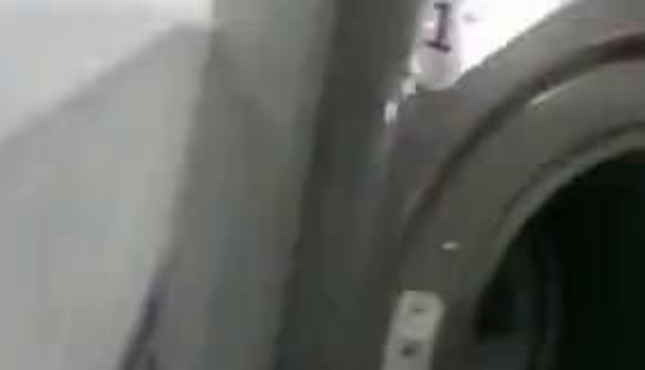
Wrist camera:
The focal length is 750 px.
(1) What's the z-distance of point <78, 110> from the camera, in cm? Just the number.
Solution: 97.3
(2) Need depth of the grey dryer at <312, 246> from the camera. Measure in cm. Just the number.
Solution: 47.1
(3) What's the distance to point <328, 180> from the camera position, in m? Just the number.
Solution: 0.474
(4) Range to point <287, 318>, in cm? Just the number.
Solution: 47.1
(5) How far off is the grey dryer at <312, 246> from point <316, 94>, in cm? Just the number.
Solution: 9.7
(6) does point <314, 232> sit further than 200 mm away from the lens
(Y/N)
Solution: Y
